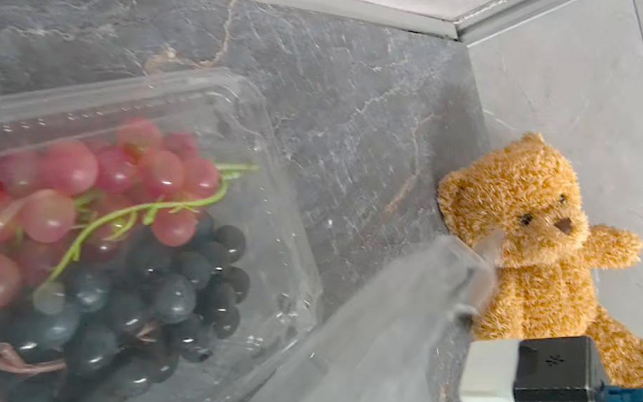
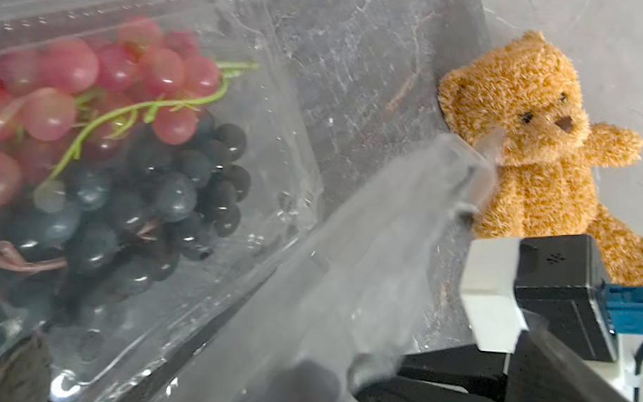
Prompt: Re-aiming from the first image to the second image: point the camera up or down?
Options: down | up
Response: down

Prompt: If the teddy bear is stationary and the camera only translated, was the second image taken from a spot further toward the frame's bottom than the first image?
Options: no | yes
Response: yes

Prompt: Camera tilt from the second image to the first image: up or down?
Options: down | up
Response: up

